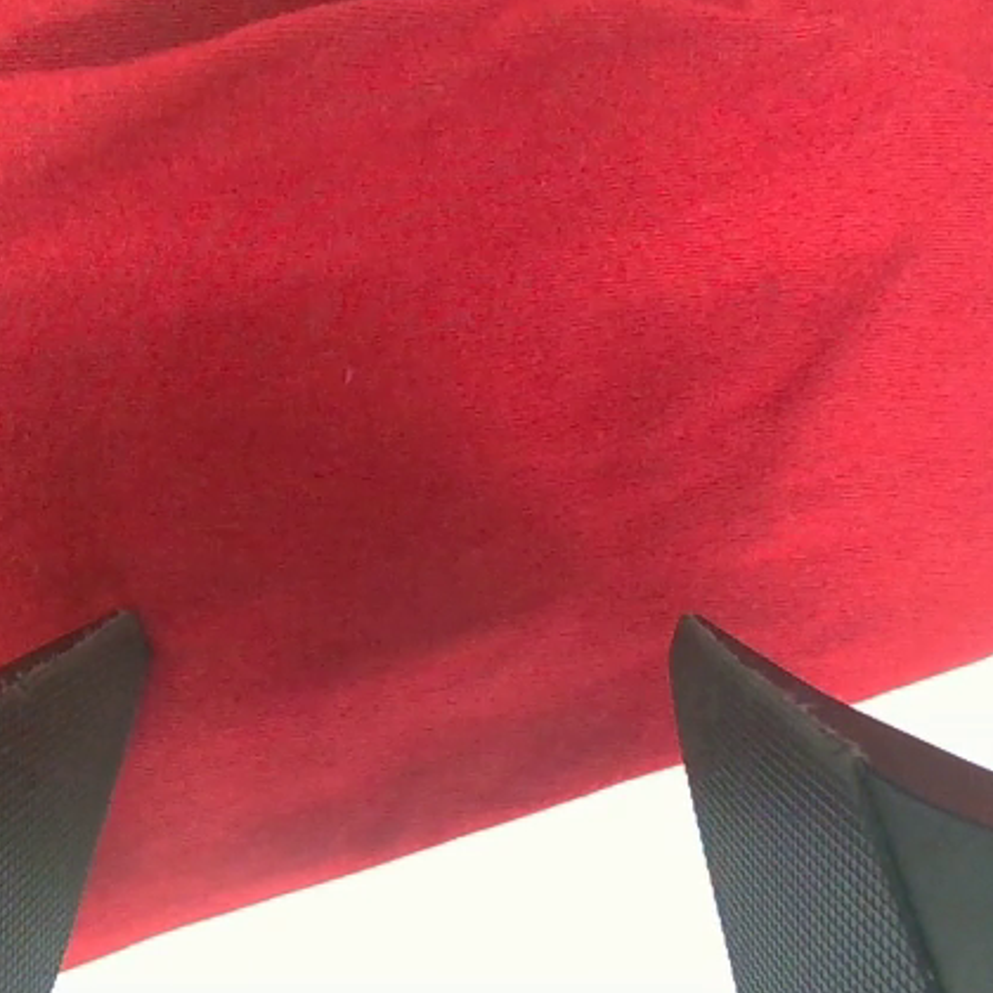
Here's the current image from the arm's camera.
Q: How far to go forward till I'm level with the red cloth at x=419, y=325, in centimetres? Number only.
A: 4
